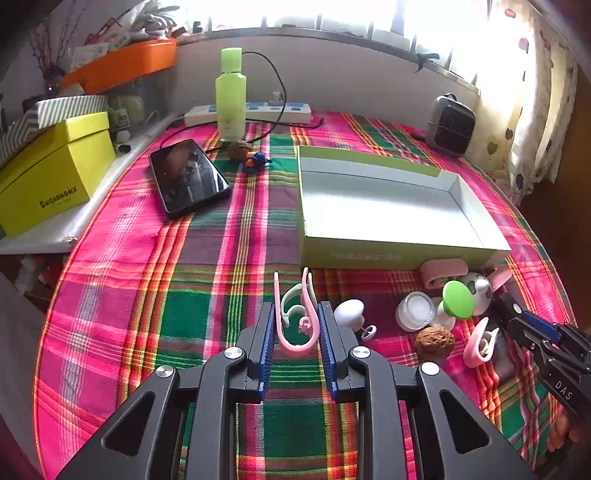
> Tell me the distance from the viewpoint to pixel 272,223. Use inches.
8.1 in
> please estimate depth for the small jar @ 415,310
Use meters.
0.143 m
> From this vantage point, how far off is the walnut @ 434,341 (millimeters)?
120 mm
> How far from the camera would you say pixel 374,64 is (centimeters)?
43.0 cm
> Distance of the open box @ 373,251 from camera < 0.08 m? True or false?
False
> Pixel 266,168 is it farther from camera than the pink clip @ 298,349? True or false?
True
